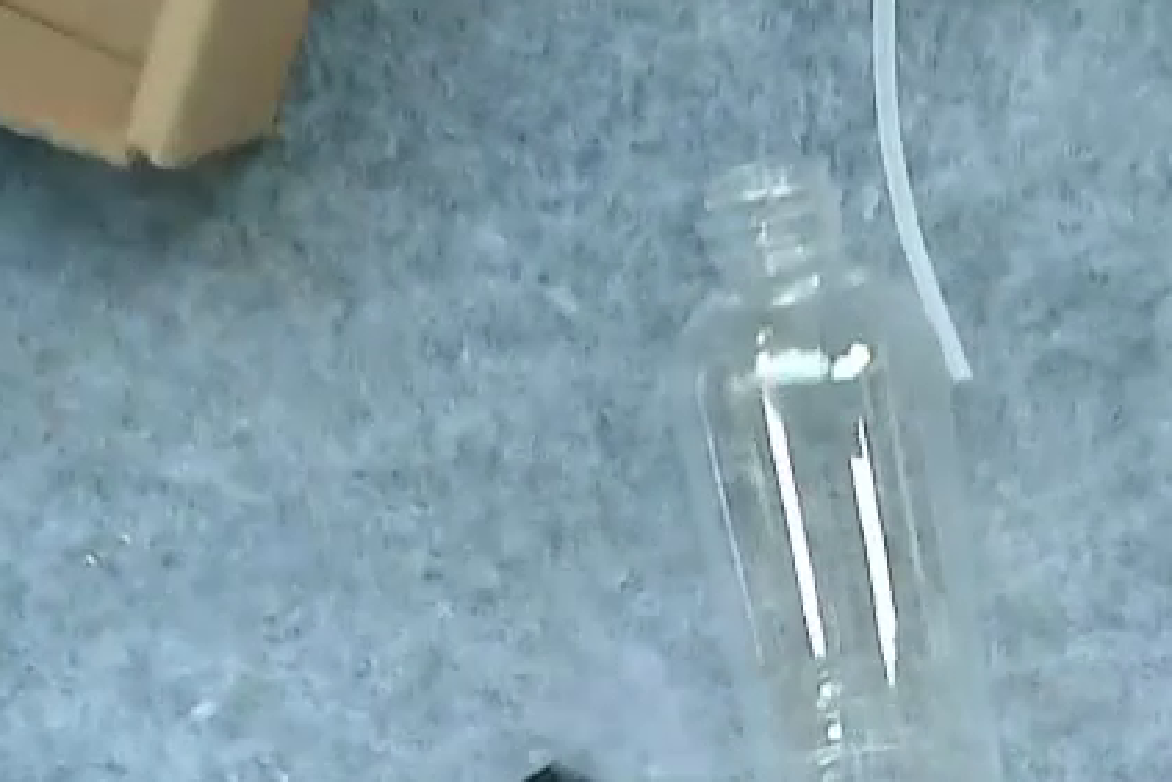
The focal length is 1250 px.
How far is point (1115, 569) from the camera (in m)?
0.208
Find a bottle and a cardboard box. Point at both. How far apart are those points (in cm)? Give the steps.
Bottle: pixel (813, 389), depth ~ 20.0 cm
Cardboard box: pixel (117, 31), depth ~ 18.4 cm
Gap across the image ~ 11.5 cm
Depth gap = 20.0 - 18.4 = 1.6 cm
Distance = sqrt(gap across the image**2 + depth gap**2) = sqrt(11.5**2 + 1.6**2) = 11.6 cm
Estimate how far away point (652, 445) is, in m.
0.206
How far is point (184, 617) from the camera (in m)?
0.226
